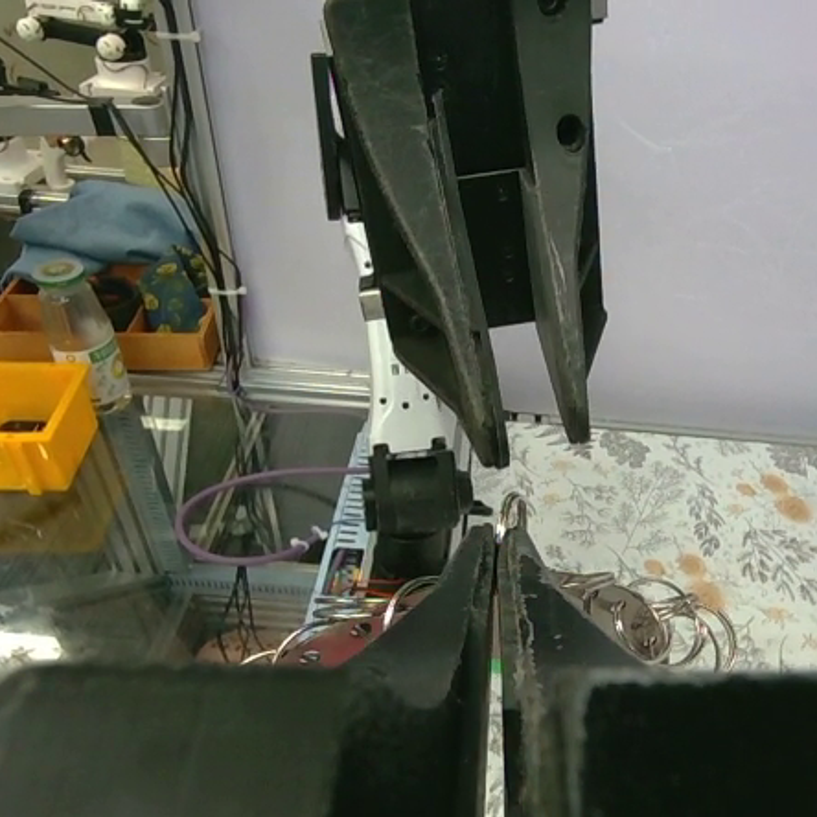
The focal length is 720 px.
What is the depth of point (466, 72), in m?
0.198
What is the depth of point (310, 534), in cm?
70.6
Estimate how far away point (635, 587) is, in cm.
68.9
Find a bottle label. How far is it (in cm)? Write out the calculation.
Pixel: (105, 378)
Edge pixels: (85, 351), (103, 406)
Size in the image = √((103 - 85)² + (406 - 351)²) = 58 px
Real size ≈ 6.4 cm
Distance = focal length × real size / size in the image = 720 × 6.4 / 58 = 79.4 cm
